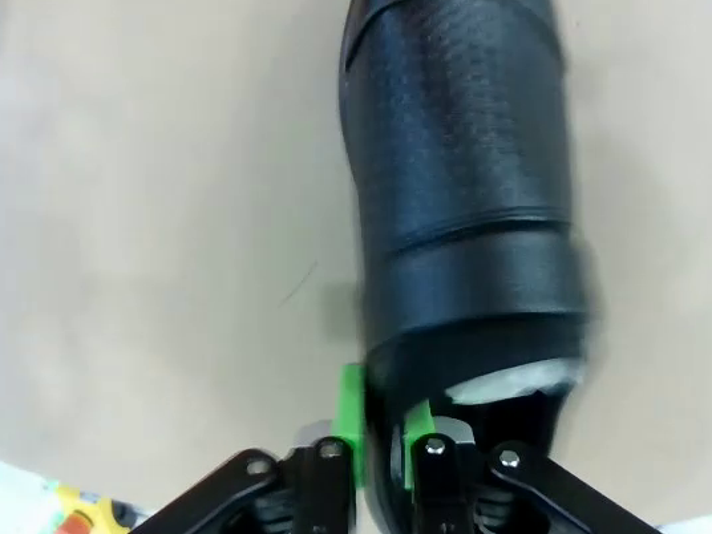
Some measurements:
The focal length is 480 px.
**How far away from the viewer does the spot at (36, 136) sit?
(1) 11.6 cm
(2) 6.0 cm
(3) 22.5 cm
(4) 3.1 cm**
3

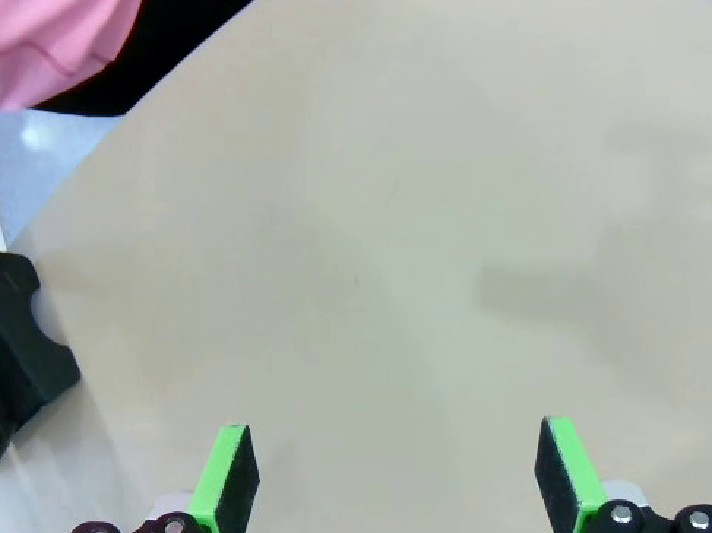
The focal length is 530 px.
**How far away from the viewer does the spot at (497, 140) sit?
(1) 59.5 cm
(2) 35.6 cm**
2

